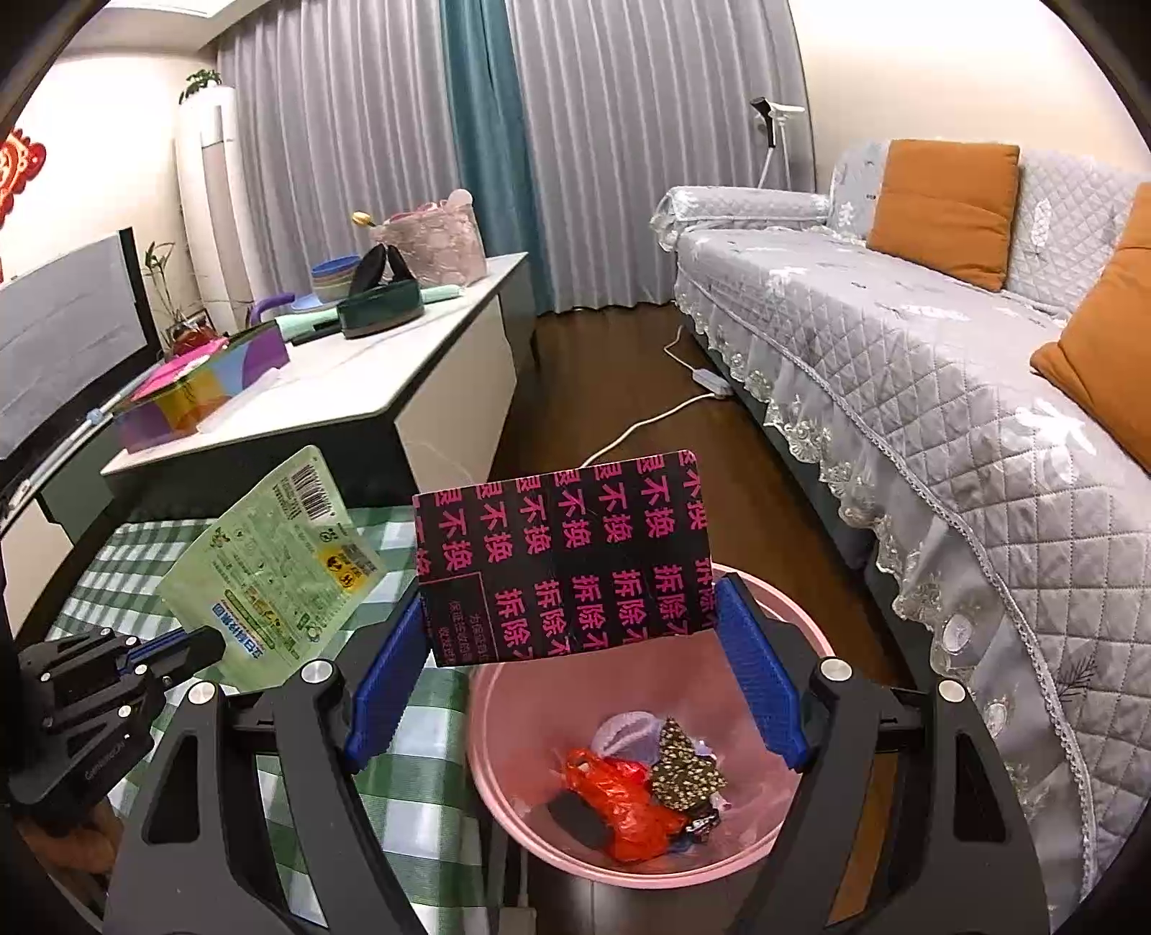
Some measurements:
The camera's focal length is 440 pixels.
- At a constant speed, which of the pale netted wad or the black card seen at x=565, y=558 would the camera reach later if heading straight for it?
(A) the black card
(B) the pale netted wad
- (B) the pale netted wad
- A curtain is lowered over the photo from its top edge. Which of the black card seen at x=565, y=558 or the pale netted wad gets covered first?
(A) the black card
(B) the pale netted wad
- (A) the black card
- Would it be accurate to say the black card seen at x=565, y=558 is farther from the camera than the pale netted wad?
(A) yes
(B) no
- (B) no
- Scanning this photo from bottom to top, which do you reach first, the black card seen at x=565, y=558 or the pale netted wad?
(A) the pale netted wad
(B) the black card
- (A) the pale netted wad
